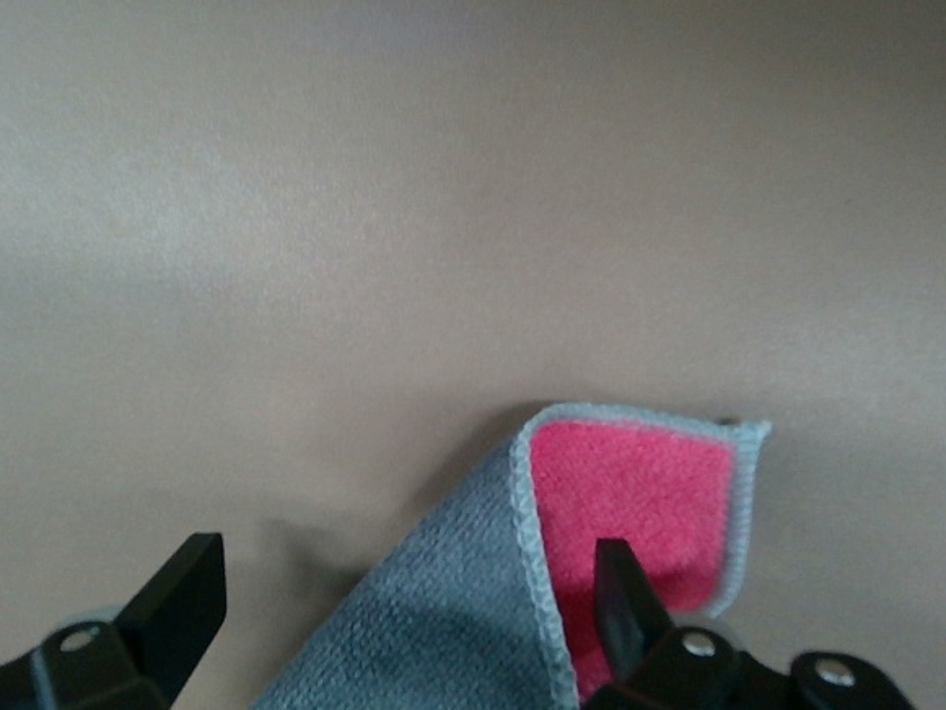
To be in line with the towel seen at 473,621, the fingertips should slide 0.6 inches to the right.
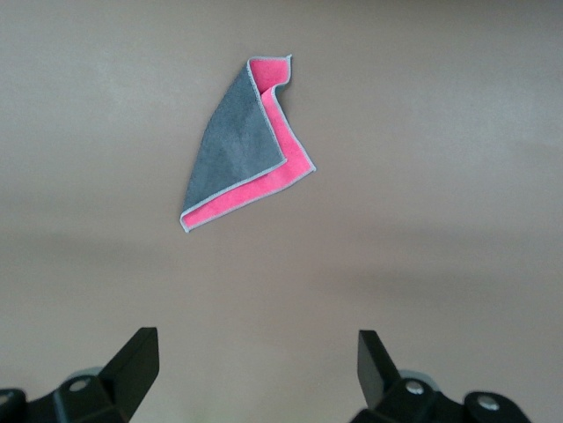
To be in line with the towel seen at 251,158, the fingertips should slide 1.4 inches to the left.
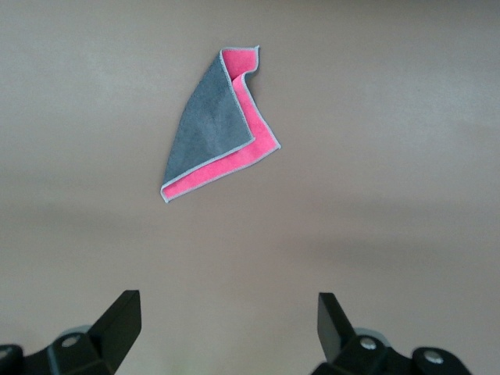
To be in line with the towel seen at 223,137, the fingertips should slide 1.4 inches to the left.
